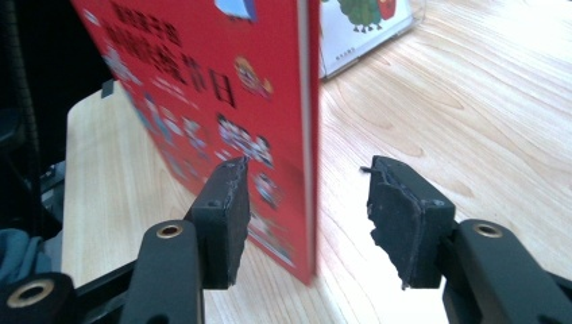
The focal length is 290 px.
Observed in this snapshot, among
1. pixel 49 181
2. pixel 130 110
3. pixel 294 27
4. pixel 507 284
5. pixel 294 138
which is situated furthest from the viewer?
pixel 49 181

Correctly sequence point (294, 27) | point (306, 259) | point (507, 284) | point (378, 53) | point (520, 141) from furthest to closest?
point (378, 53)
point (520, 141)
point (306, 259)
point (294, 27)
point (507, 284)

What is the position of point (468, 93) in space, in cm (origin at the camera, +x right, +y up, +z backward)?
(17.7, 6.5, -28.0)

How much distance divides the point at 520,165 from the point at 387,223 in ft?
0.693

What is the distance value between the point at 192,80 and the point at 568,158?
27.4cm

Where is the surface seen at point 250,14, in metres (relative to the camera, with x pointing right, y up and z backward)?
(-0.011, 0.048, -0.095)

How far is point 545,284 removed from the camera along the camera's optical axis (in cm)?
5.1

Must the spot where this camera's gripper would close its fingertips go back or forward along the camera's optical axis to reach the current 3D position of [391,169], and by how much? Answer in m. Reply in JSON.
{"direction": "back", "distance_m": 0.026}

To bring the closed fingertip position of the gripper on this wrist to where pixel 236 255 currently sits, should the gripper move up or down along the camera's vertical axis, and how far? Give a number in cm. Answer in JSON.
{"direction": "down", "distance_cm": 1.9}

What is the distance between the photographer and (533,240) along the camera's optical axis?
0.643 ft

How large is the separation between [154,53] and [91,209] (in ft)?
0.824

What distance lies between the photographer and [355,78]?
33.6cm

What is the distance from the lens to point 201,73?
140 millimetres

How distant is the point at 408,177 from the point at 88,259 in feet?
1.064

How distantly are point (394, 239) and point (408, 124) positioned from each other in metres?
0.223

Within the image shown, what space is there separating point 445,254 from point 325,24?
30.3cm

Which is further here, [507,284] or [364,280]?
[364,280]

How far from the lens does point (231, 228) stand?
0.073 metres

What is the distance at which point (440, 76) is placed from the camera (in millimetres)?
303

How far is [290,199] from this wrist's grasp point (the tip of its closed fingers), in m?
0.043

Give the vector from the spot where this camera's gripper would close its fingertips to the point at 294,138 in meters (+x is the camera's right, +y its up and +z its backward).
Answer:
(-0.005, 0.016, -0.008)

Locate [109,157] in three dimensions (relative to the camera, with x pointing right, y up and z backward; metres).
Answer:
(-0.227, 0.006, -0.378)

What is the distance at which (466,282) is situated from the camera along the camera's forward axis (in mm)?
63

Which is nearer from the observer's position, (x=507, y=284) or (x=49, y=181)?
(x=507, y=284)

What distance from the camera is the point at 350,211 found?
244 mm

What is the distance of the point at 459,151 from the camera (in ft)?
0.814
